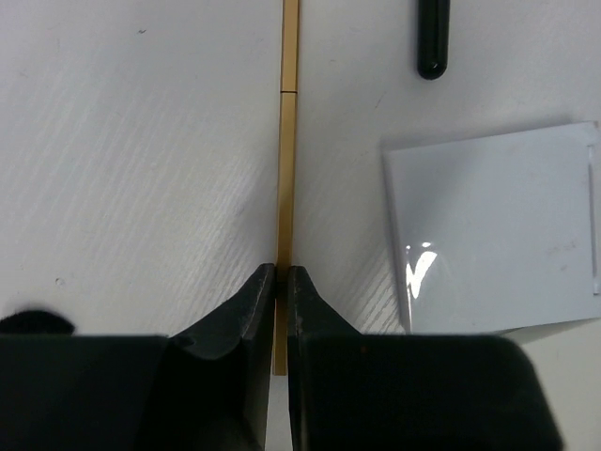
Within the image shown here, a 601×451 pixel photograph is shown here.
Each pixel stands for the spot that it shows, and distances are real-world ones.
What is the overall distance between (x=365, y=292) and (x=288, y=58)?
0.306ft

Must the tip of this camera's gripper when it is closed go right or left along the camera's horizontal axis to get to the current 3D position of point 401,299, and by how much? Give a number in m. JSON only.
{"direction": "right", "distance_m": 0.047}

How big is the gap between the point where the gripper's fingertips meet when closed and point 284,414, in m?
0.06

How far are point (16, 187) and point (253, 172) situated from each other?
0.10 m

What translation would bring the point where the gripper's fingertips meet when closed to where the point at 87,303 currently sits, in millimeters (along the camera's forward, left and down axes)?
(1, 81, 13)

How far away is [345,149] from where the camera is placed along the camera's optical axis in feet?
0.45

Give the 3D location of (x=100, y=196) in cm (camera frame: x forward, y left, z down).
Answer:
(14.3, 7.7, -1.4)

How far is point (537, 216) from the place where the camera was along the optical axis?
0.13m

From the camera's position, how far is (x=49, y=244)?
0.15 meters

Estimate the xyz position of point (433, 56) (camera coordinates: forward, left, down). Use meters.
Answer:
(0.127, -0.048, -0.061)

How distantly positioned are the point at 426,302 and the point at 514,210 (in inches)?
1.80

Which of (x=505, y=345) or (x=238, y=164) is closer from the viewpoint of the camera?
(x=505, y=345)

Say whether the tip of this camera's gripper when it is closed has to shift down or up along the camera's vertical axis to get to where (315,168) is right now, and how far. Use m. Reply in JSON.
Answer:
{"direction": "up", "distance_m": 0.041}

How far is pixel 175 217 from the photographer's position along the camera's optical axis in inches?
5.66

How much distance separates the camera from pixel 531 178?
130 millimetres

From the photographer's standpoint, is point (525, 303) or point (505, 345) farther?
point (525, 303)

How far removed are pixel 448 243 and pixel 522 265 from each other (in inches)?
1.13

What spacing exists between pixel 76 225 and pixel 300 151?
0.09 m

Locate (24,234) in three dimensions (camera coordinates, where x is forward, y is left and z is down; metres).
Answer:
(0.147, 0.110, 0.001)

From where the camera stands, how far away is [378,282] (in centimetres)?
14.6

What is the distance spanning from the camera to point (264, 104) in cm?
13.6

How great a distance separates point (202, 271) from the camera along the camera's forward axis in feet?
0.48

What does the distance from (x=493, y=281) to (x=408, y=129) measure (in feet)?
0.21

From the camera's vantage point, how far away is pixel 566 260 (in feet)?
0.44
